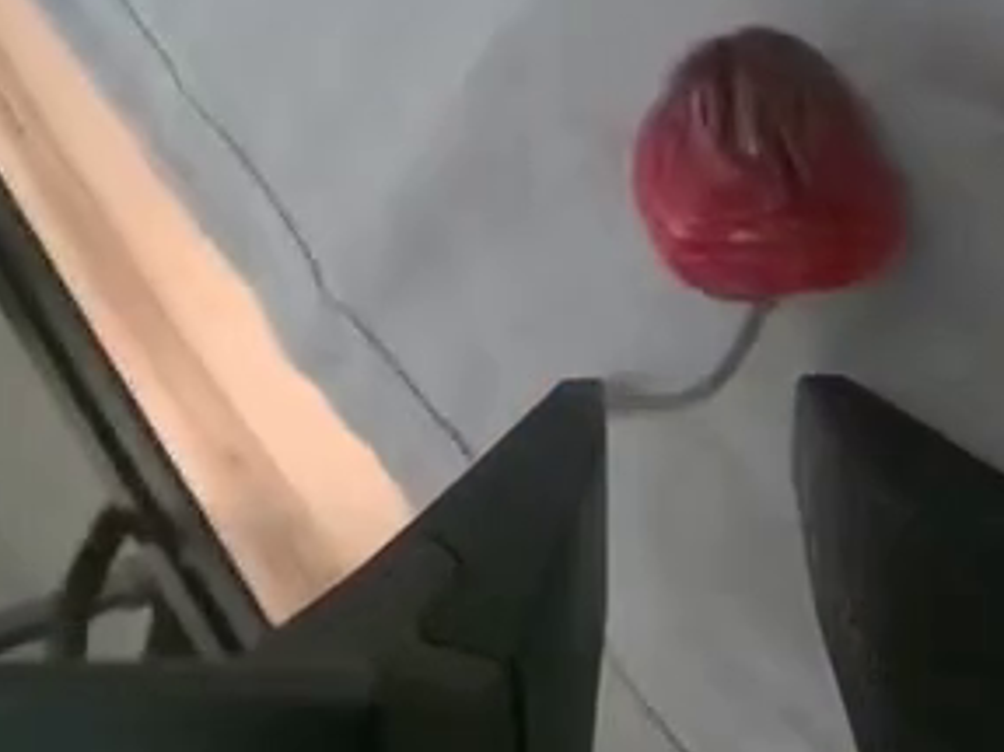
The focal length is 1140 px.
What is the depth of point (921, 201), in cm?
10.2
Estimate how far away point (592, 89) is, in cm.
12.1
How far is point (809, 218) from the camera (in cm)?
9.4
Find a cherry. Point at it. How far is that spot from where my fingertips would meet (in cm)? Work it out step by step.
Where the fingertips would meet: pixel (704, 417), depth ≈ 10.9 cm
Cherry: pixel (764, 162), depth ≈ 9.4 cm
Forward = object depth − fingertip depth = 9.4 − 10.9 = -1.5 cm
Right of the fingertips ≈ 0.3 cm
Down from the fingertips ≈ -2.4 cm
Distance = √(forward² + right² + down²) = √((-1.5)² + 0.3² + (-2.4)²) = 2.8 cm
